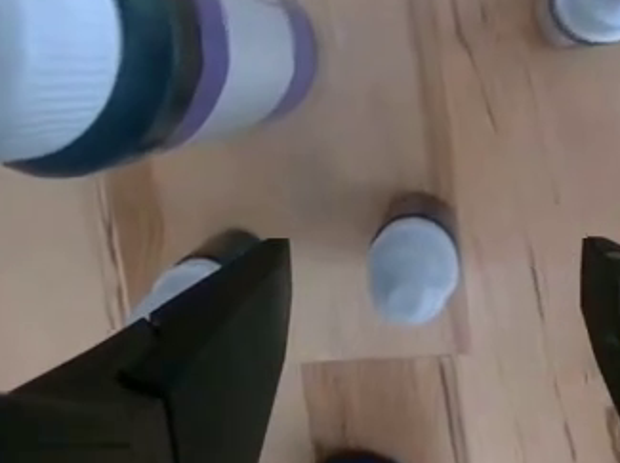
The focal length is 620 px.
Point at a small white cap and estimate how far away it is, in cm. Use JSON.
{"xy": [413, 265], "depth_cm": 11.7}
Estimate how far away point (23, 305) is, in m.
0.17
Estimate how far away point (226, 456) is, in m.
0.07
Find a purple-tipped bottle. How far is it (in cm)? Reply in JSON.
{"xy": [31, 27], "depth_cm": 5.6}
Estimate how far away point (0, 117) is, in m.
0.06
